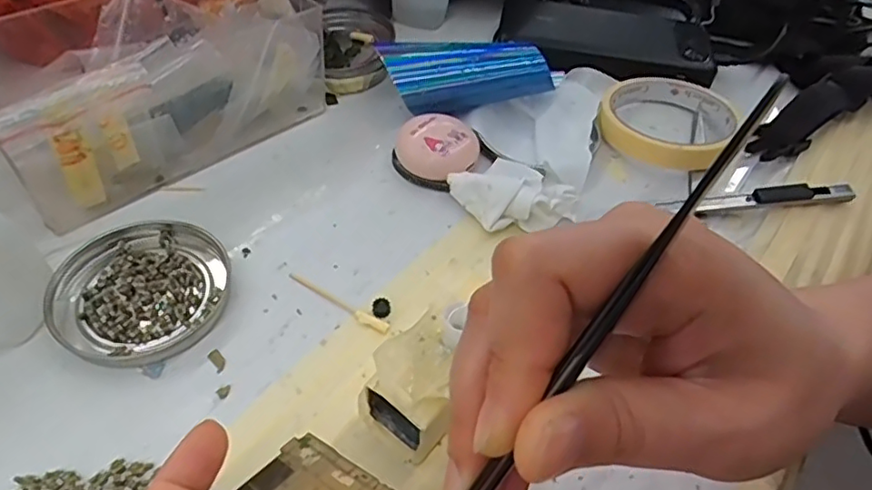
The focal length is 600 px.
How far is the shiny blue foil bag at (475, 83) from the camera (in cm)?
37.5
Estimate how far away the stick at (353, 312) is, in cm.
29.2
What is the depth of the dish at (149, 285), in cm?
28.5
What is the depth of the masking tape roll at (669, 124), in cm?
39.1
